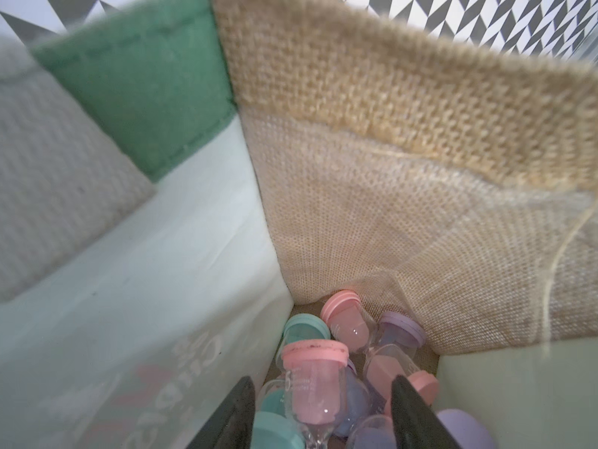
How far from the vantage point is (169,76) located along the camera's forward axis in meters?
0.062

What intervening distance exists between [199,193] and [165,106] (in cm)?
2.7

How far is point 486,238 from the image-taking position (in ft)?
0.288

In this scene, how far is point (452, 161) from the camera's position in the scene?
0.234 ft

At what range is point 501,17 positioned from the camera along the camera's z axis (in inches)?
12.71

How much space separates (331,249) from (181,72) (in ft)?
0.350

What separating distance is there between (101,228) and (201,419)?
0.459 ft

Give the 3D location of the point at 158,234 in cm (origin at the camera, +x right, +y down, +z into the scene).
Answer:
(-4.3, 0.3, 7.8)

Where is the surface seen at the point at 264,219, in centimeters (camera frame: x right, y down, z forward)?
(-1.8, -0.2, 13.4)

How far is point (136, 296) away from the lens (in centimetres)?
8.2

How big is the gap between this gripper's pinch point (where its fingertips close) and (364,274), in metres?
0.090

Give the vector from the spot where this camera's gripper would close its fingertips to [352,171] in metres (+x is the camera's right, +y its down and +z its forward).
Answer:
(0.016, -0.071, -0.007)

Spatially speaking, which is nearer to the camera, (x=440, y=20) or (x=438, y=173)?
(x=438, y=173)

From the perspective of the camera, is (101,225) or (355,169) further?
(355,169)

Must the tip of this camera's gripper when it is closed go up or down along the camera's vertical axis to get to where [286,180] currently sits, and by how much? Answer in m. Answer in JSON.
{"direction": "up", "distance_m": 0.070}

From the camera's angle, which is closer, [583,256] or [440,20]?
[583,256]

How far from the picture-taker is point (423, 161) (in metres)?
0.074

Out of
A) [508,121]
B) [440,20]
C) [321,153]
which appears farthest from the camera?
[440,20]

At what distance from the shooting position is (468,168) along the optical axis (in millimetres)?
71

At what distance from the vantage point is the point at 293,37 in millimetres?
65

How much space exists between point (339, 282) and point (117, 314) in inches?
5.75

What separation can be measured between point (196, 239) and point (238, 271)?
40 millimetres

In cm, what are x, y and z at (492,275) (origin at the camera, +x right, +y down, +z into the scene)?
(8.1, 2.0, 10.3)

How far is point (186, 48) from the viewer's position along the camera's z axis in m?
0.063

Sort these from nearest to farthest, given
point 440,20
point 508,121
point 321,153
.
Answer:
point 508,121, point 321,153, point 440,20

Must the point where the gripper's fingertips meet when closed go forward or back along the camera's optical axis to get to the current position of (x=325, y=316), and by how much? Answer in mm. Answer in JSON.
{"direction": "forward", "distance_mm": 124}

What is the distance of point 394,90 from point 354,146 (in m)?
0.018
